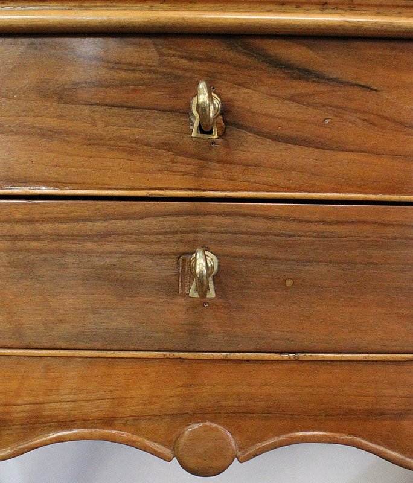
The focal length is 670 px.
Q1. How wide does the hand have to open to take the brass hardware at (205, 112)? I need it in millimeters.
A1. 22 millimeters.

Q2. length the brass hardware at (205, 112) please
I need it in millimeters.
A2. 42 millimeters.

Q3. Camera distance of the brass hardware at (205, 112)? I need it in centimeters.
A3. 49.5 centimeters.

